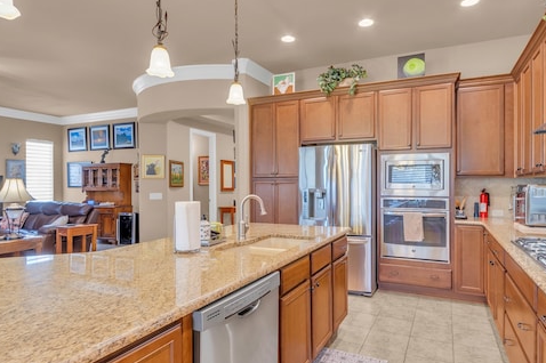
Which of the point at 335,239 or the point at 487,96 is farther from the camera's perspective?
the point at 487,96

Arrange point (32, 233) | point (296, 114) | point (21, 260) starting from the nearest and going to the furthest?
point (21, 260) < point (296, 114) < point (32, 233)

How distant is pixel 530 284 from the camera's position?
147 cm

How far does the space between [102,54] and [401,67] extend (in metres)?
3.81

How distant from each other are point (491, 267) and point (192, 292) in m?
2.67

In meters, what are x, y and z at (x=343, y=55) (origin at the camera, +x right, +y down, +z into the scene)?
(0.93, -1.64, 4.20)

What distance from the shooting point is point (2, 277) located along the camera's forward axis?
4.69 ft

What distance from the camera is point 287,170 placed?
167 inches

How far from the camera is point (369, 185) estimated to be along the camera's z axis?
143 inches

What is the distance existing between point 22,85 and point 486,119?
23.4ft

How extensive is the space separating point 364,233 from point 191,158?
14.9ft

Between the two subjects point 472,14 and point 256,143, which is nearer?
point 472,14

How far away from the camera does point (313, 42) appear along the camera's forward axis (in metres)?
3.85

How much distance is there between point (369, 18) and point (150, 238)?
5104mm

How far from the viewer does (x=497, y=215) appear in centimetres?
360

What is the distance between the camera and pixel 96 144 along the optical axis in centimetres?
825

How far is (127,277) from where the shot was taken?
4.55ft

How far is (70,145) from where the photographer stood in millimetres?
8655

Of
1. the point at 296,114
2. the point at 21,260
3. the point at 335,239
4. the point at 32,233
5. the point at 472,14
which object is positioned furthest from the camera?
the point at 32,233

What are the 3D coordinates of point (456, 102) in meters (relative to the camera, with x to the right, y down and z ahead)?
(2.09, -0.90, 3.55)

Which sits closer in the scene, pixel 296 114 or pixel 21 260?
pixel 21 260

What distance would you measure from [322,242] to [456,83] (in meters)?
2.63

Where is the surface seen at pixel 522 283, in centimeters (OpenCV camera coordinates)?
(133, 54, 163)
